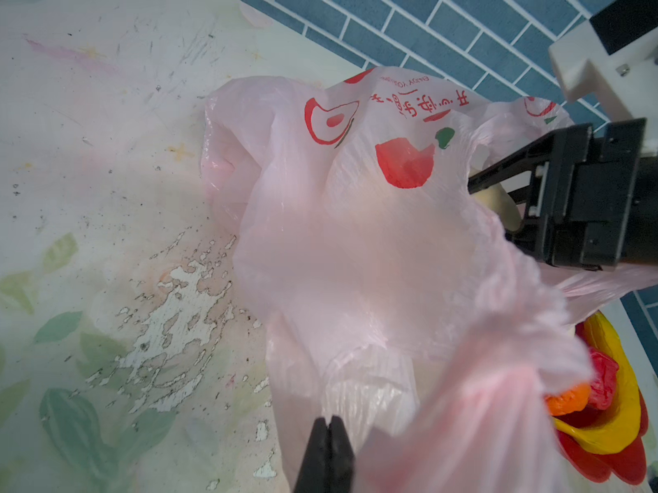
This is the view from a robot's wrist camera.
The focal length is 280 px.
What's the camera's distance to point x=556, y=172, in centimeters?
13.8 centimeters
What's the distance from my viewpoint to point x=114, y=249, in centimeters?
21.9 centimeters
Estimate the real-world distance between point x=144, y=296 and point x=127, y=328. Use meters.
0.025 meters
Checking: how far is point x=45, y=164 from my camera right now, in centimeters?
22.7 centimeters
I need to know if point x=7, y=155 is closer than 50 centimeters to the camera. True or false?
true
